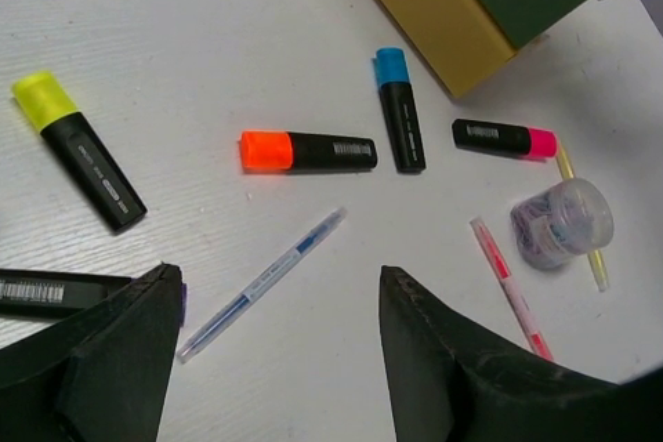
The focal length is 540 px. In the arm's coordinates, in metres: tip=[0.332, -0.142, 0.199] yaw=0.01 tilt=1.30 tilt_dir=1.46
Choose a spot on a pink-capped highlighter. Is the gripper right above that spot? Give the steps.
Pink-capped highlighter: pixel (502, 138)
Where the gripper would land: (153, 361)
Offset right in the picture ~ 0.270 m
Offset up in the picture ~ 0.200 m
Picture right, in the arm's axes = (cos(yaw), sin(yaw)) = (cos(0.01), sin(0.01)) = (1.000, 0.010)
Picture up, in the arm's axes = (-sin(yaw), cos(yaw)) = (-0.010, 1.000)
Move = offset right * picture right + offset up * picture up = 0.270 * (1.000, 0.010) + 0.200 * (-0.010, 1.000) = (0.268, 0.203) m
Target = tip + move = (0.332, -0.142) + (0.268, 0.203) = (0.600, 0.061) m
Length of the move = sqrt(0.268**2 + 0.203**2) = 0.336 m
Lined up (within 0.02 m)? 0.336 >= 0.02, so no
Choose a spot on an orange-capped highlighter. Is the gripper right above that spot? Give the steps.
Orange-capped highlighter: pixel (308, 151)
Where the gripper would land: (153, 361)
Offset right in the picture ~ 0.087 m
Offset up in the picture ~ 0.146 m
Picture right, in the arm's axes = (cos(yaw), sin(yaw)) = (cos(0.01), sin(0.01)) = (1.000, 0.010)
Picture up, in the arm's axes = (-sin(yaw), cos(yaw)) = (-0.010, 1.000)
Move = offset right * picture right + offset up * picture up = 0.087 * (1.000, 0.010) + 0.146 * (-0.010, 1.000) = (0.086, 0.147) m
Target = tip + move = (0.332, -0.142) + (0.086, 0.147) = (0.418, 0.005) m
Length of the move = sqrt(0.086**2 + 0.147**2) = 0.170 m
Lined up (within 0.02 m)? 0.170 >= 0.02, so no
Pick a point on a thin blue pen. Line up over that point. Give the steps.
Thin blue pen: pixel (261, 283)
Where the gripper would land: (153, 361)
Offset right in the picture ~ 0.063 m
Offset up in the picture ~ 0.052 m
Picture right, in the arm's axes = (cos(yaw), sin(yaw)) = (cos(0.01), sin(0.01)) = (1.000, 0.010)
Picture up, in the arm's axes = (-sin(yaw), cos(yaw)) = (-0.010, 1.000)
Move = offset right * picture right + offset up * picture up = 0.063 * (1.000, 0.010) + 0.052 * (-0.010, 1.000) = (0.062, 0.053) m
Target = tip + move = (0.332, -0.142) + (0.062, 0.053) = (0.394, -0.089) m
Length of the move = sqrt(0.062**2 + 0.053**2) = 0.082 m
Already lined up (within 0.02 m)? 0.082 >= 0.02, so no
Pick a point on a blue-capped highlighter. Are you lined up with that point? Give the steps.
Blue-capped highlighter: pixel (397, 126)
Where the gripper would land: (153, 361)
Offset right in the picture ~ 0.166 m
Offset up in the picture ~ 0.188 m
Picture right, in the arm's axes = (cos(yaw), sin(yaw)) = (cos(0.01), sin(0.01)) = (1.000, 0.010)
Picture up, in the arm's axes = (-sin(yaw), cos(yaw)) = (-0.010, 1.000)
Move = offset right * picture right + offset up * picture up = 0.166 * (1.000, 0.010) + 0.188 * (-0.010, 1.000) = (0.164, 0.190) m
Target = tip + move = (0.332, -0.142) + (0.164, 0.190) = (0.496, 0.048) m
Length of the move = sqrt(0.164**2 + 0.190**2) = 0.251 m
Lined up (within 0.02 m)? 0.251 >= 0.02, so no
